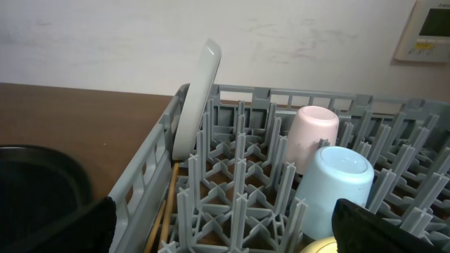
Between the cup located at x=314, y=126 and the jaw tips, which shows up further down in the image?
the jaw tips
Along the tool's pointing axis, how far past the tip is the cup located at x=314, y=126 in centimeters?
20.6 cm
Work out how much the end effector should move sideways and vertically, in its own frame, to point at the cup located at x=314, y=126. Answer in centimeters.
12.1 cm right, 5.6 cm down
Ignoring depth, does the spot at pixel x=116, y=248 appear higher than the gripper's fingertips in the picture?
no
